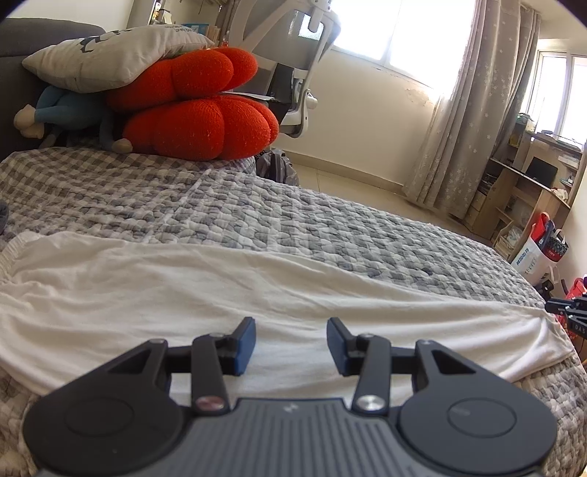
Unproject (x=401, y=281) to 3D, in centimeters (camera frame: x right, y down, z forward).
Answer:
(12.5, 2.5, 28.6)

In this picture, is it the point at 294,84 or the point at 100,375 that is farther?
the point at 294,84

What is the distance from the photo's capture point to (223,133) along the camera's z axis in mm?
462

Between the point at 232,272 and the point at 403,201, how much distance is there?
2.266m

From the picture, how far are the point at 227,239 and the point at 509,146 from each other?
295.2cm

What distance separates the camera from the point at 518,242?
58.11 inches

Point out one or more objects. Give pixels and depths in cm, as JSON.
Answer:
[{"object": "bed", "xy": [330, 235], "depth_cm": 33.7}, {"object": "flat grey pillow", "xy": [106, 59], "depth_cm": 32.2}, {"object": "white garment", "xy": [183, 294], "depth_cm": 18.0}]

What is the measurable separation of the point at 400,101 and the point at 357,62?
0.488 metres

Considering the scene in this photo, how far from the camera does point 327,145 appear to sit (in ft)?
7.118

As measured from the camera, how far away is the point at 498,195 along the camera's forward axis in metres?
1.886

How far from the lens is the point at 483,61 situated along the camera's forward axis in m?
1.379

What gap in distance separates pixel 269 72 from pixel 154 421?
3.651ft

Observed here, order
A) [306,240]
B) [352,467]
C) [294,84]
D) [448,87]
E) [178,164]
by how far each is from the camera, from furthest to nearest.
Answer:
1. [448,87]
2. [294,84]
3. [178,164]
4. [306,240]
5. [352,467]

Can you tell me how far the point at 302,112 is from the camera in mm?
1121

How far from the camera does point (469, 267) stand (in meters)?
0.368

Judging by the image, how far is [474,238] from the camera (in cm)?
197.7

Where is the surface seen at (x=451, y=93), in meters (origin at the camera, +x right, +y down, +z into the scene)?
(1.271, -1.292, 1.584)

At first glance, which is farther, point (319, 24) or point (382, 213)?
point (319, 24)
